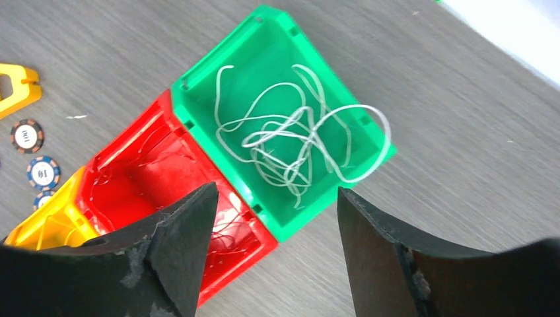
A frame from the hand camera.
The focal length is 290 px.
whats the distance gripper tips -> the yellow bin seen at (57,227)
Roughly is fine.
About 29 cm from the yellow bin seen at (57,227).
